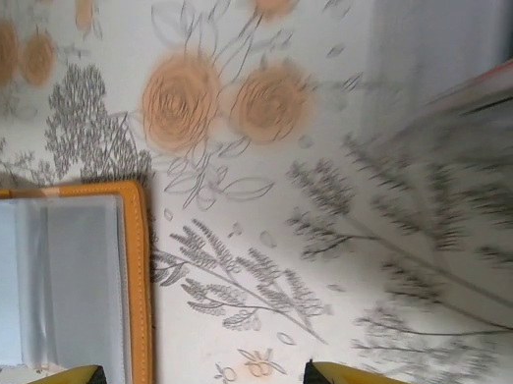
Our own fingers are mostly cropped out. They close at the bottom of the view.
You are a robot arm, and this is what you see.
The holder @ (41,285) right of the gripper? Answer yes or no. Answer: no
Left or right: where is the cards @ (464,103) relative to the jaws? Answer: right
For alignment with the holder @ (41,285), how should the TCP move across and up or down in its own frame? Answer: left: 8.7 cm; down: 4.1 cm
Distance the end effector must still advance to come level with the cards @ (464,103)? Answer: 4.1 cm
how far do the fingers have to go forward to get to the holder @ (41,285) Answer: 10.9 cm
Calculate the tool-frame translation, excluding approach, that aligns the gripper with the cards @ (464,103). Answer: right: 7.2 cm; up: 6.0 cm
